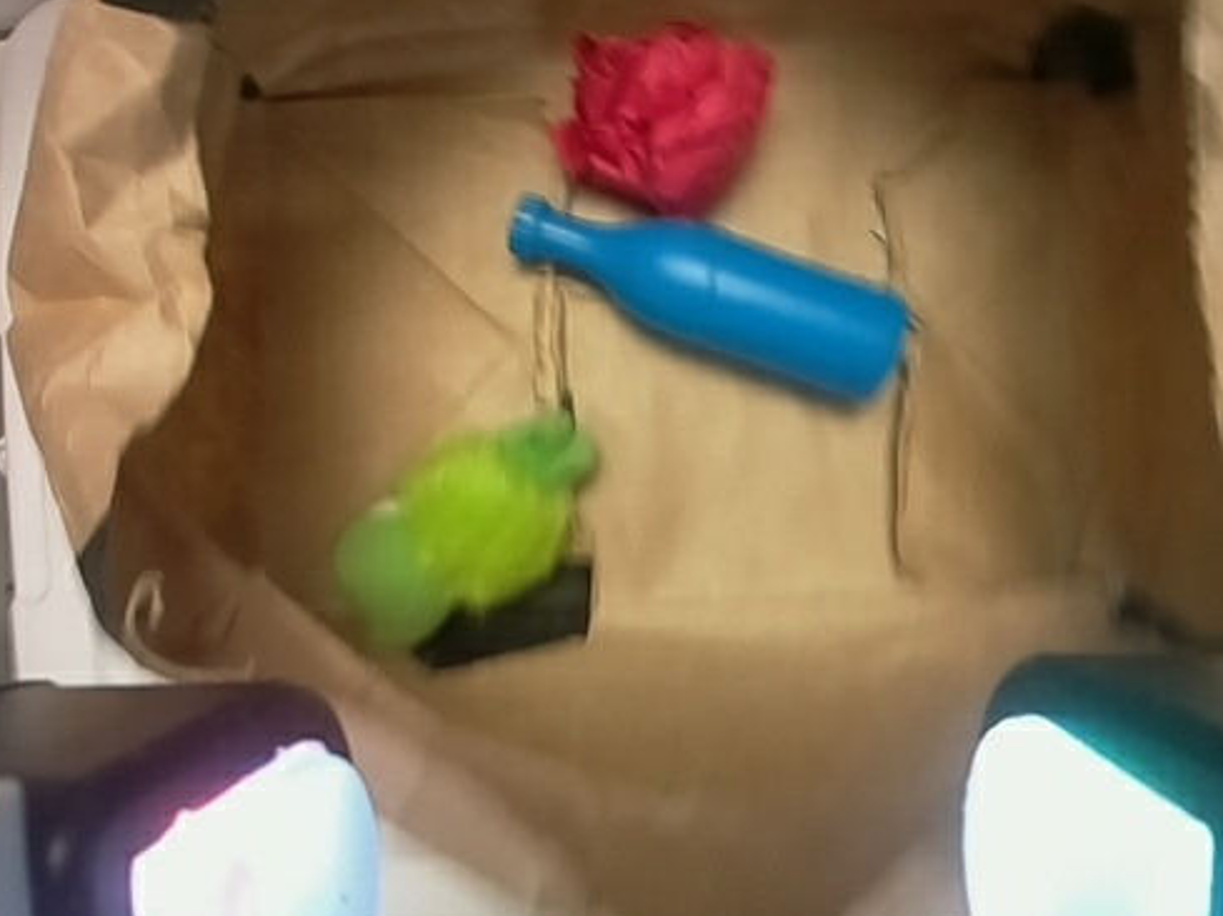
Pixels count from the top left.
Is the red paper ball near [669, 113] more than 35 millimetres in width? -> yes
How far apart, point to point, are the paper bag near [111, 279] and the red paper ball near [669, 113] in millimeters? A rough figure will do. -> 133 millimetres
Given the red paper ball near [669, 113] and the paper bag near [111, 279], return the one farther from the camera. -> the red paper ball
